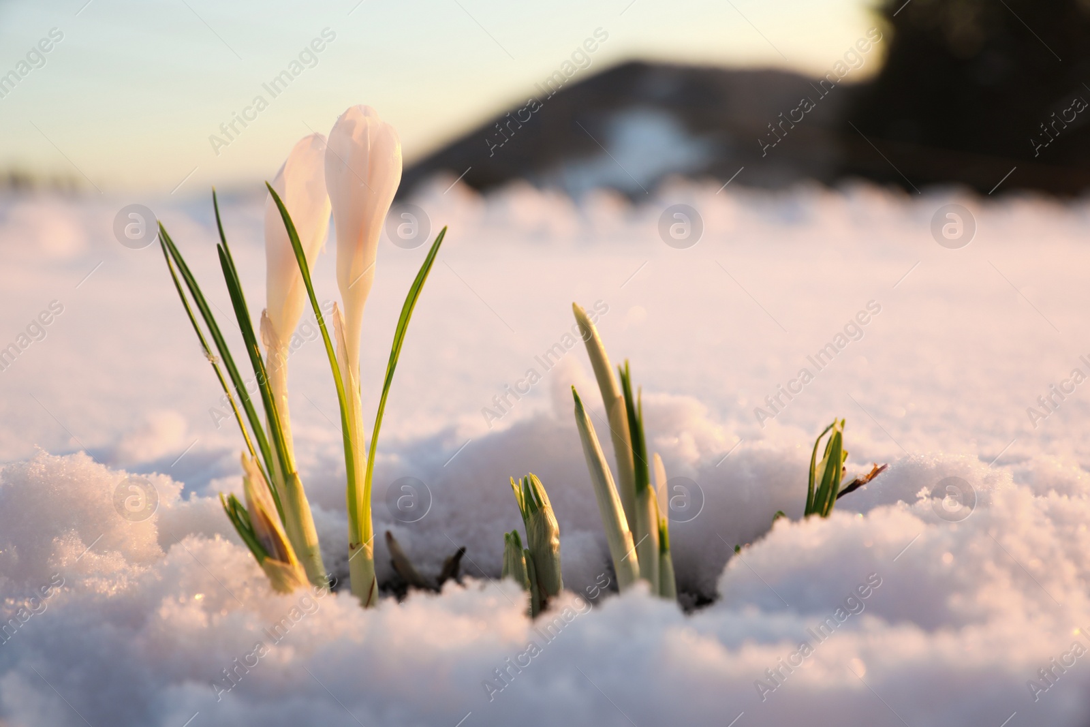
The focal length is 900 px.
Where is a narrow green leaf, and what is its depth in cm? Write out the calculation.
Location: (396, 353)
Opposite edges: (365, 501), (444, 227)
Apparent size = √((444 − 365)² + (501 − 227)²) = 285 px
Real size ≈ 6.8 cm
Distance = focal length × real size / apparent size = 900 × 6.8 / 285 = 21.5 cm
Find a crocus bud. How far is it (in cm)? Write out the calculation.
Location: (359, 204)
Opposite edges: (352, 367), (365, 105)
Apparent size = √((365 − 352)² + (367 − 105)²) = 262 px
Real size ≈ 5.5 cm
Distance = focal length × real size / apparent size = 900 × 5.5 / 262 = 18.9 cm
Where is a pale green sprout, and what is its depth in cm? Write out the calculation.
Location: (642, 487)
Opposite edges: (627, 361), (653, 592)
Apparent size = √((653 − 627)² + (592 − 361)²) = 232 px
Real size ≈ 5.1 cm
Distance = focal length × real size / apparent size = 900 × 5.1 / 232 = 19.8 cm
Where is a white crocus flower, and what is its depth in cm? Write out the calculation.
Location: (283, 261)
Opposite edges: (292, 454), (308, 136)
Apparent size = √((308 − 292)² + (454 − 136)²) = 318 px
Real size ≈ 7.1 cm
Distance = focal length × real size / apparent size = 900 × 7.1 / 318 = 20.1 cm
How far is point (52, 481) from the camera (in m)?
0.224
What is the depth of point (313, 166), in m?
0.201
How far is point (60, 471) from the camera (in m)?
0.226
